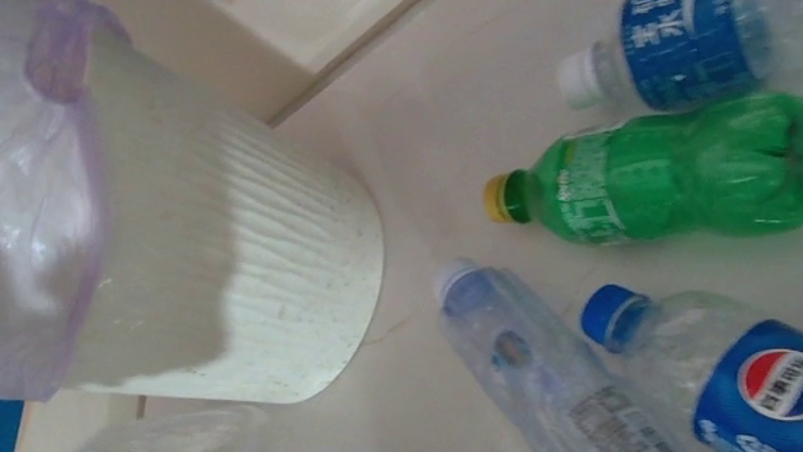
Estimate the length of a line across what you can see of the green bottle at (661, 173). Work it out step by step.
Real size ≈ 5.4 cm
Opposite edges: (658, 115), (665, 235)
Apparent size = √((665 − 658)² + (235 − 115)²) = 120 px
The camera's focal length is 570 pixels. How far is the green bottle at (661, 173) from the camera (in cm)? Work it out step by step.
Depth = focal length × real size ÷ apparent size = 570 × 5.4 ÷ 120 = 25.6 cm
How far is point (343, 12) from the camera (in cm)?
55.7
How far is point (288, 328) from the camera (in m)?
0.402
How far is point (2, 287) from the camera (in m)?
0.281
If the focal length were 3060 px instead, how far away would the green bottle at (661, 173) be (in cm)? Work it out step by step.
Depth = focal length × real size ÷ apparent size = 3060 × 5.4 ÷ 120 = 137.7 cm
